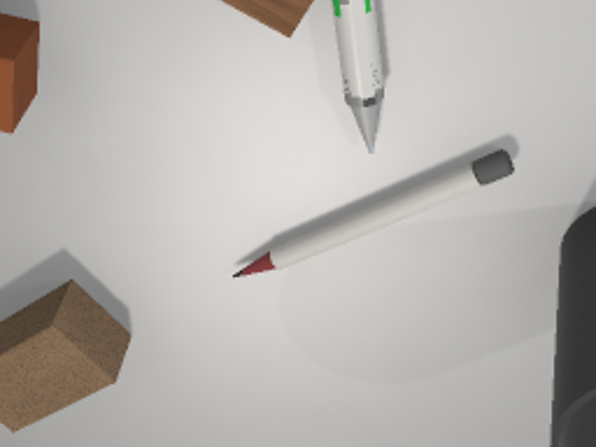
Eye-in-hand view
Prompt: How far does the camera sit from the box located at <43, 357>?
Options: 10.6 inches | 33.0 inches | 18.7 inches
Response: 18.7 inches

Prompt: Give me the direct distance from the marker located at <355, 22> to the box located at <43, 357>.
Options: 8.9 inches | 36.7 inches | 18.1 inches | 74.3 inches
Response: 8.9 inches

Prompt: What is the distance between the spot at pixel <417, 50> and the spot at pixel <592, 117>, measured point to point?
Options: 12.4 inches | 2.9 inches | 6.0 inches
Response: 2.9 inches

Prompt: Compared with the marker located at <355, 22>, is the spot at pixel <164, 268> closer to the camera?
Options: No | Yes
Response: No

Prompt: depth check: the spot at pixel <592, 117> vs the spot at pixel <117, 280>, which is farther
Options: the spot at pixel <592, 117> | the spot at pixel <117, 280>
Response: the spot at pixel <117, 280>

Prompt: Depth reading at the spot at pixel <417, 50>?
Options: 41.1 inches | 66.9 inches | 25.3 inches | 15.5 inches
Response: 15.5 inches

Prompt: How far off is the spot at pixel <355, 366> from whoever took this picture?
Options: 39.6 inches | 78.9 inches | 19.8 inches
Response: 19.8 inches

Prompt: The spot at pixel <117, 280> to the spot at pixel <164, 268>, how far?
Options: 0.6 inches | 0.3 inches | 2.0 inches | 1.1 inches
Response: 1.1 inches

